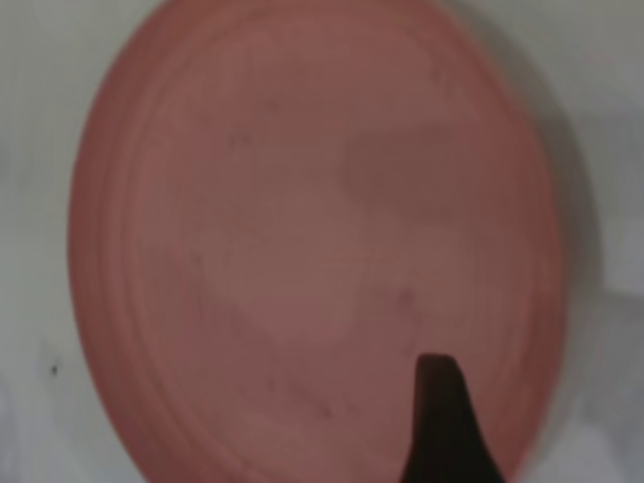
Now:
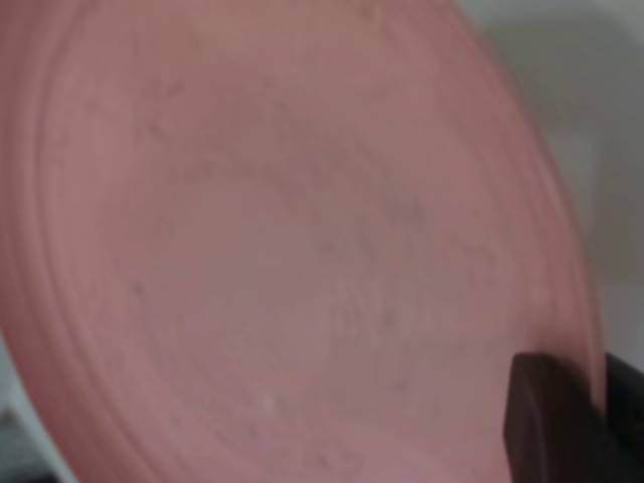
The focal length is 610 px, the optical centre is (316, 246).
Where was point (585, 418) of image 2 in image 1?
on the gripper
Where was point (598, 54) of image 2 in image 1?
[194, 207]
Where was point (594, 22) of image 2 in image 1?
[186, 189]
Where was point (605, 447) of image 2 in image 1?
on the gripper
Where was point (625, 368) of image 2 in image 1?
on the gripper
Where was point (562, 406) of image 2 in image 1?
on the gripper
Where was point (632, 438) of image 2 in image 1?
on the gripper
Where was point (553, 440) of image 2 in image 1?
on the gripper
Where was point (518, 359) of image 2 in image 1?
on the gripper
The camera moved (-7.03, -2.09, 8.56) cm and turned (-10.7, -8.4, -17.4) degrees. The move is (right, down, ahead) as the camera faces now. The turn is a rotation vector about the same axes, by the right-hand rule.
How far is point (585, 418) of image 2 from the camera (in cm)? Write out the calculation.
Match in image 1: it moves with the camera, so can't triangulate
Estimated depth ≈ 9.9 cm
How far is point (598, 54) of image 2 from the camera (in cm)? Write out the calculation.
Match in image 1: (194, 207)
Lens distortion: small
With the camera's turn undone = (194, 207) rotated by (10.7, 8.4, 17.4) degrees = (316, 71)
Disparity in x = 316 − 598 = -282 px
Pixels from centre = 316 − 316 = 0 px
Depth = (focal length × move right − pixels from centre × move ahead) / disparity = (610 × (-7.03) − 0 × 8.56) / (-282) = (-4288.3 − 0) / (-282) = -4288.3 / (-282) = 15.2 cm
